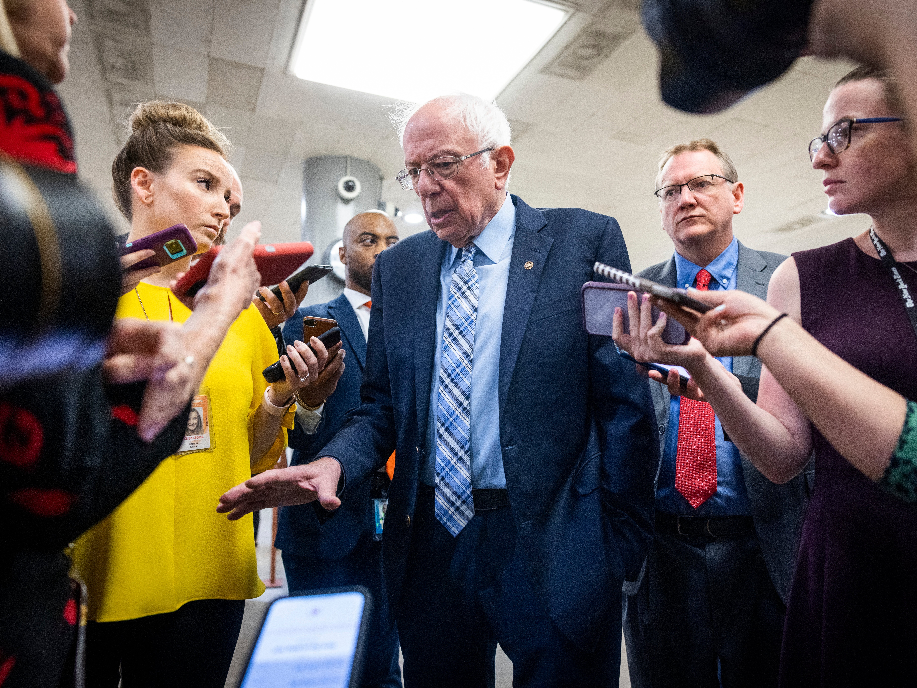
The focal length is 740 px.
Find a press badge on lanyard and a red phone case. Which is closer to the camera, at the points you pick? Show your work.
Press badge on lanyard: pixel (199, 425), depth ≈ 95.2 cm
Red phone case: pixel (264, 260), depth ≈ 75.6 cm
Compare the depths: 75.6 < 95.2
Answer: red phone case
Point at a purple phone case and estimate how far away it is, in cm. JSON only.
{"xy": [605, 311], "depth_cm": 88.2}
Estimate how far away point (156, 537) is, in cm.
89.6
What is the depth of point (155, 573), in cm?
87.9
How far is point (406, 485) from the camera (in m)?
1.01
